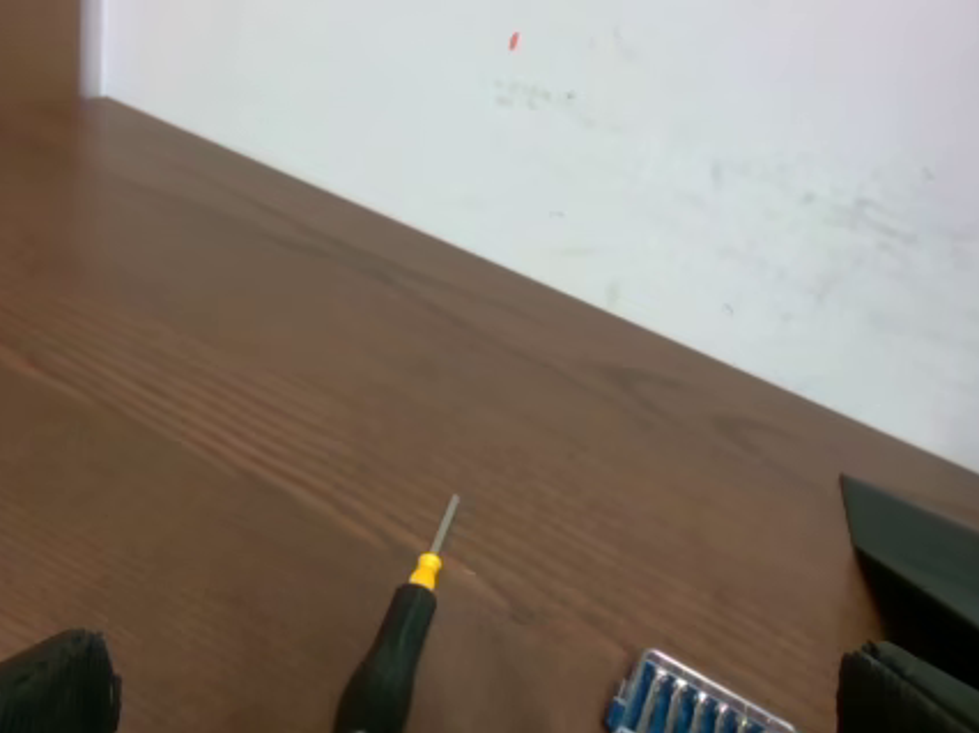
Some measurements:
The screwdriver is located 178 millimeters from the end effector's fingertips.
